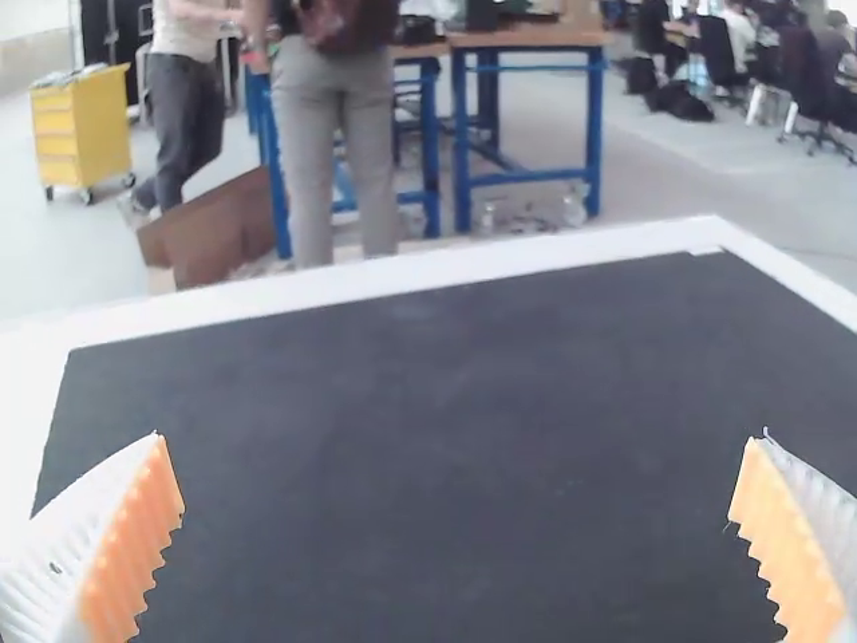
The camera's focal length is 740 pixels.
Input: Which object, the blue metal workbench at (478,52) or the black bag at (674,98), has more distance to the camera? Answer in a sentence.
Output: Of the blue metal workbench at (478,52) and the black bag at (674,98), the more remote from the camera is the black bag.
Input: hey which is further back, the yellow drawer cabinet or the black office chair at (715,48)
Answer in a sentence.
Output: Ranking the yellow drawer cabinet and the black office chair at (715,48) by depth, the farther comes out as the black office chair.
